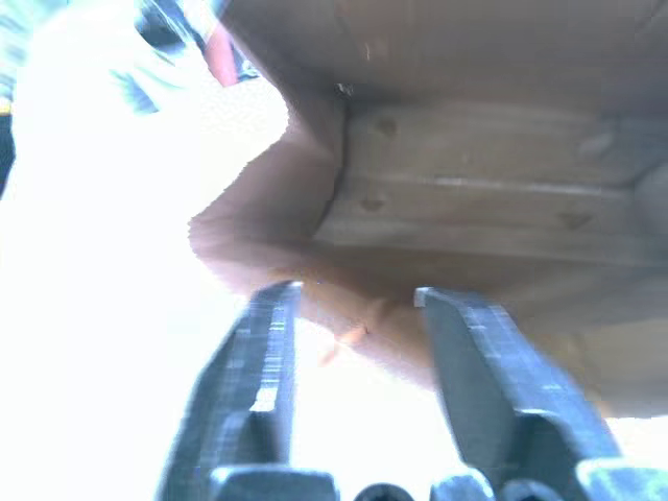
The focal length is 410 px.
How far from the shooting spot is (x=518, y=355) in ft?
0.22

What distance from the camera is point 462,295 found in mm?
84

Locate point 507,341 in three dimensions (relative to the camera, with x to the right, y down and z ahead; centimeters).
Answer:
(3.1, 1.6, 7.1)

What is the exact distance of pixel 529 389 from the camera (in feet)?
0.20

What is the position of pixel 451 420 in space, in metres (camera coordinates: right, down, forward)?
(0.024, 0.033, 0.080)

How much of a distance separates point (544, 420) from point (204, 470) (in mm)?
49

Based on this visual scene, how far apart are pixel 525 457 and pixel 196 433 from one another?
5.0 centimetres

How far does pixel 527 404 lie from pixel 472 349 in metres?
0.01

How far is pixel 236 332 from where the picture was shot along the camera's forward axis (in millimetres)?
73

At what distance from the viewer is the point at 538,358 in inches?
2.65

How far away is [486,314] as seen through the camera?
0.252 feet

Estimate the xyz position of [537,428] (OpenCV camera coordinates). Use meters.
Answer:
(0.031, 0.027, 0.060)

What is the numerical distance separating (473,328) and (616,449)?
2.6cm

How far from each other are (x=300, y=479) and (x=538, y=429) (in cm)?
3.6

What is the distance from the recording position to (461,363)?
7.6cm

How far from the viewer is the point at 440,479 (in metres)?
0.06

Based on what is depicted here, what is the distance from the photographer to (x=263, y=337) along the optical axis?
0.07m
